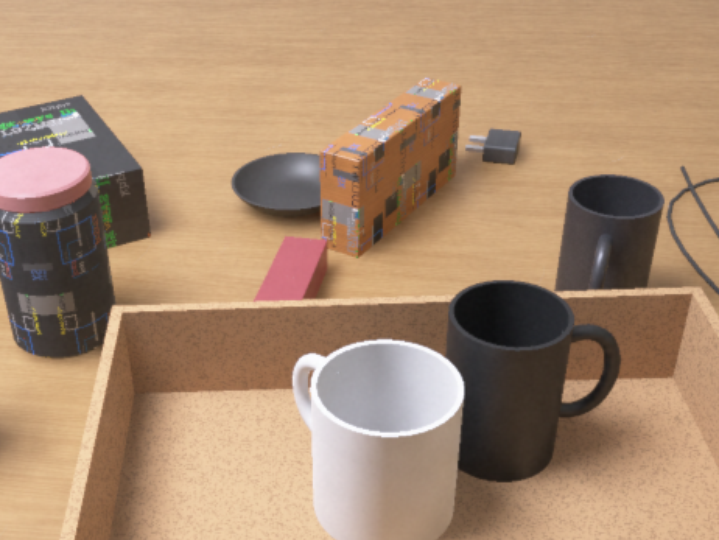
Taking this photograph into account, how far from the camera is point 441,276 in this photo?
34.16 inches

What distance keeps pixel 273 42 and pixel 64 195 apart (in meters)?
0.68

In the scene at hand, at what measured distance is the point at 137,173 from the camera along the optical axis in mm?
881

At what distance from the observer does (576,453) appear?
26.93 inches

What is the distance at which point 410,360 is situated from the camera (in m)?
0.63

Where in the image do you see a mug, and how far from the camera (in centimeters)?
(607, 235), 75.7 centimeters

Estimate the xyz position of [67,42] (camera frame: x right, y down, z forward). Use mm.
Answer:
(-382, -299, 1336)

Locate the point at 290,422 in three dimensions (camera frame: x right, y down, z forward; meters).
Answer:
(-0.048, 0.105, 0.705)

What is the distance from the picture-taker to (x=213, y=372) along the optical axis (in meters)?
0.72

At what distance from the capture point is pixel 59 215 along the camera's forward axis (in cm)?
70.2

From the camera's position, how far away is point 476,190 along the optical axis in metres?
0.99

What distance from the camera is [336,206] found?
0.87 metres
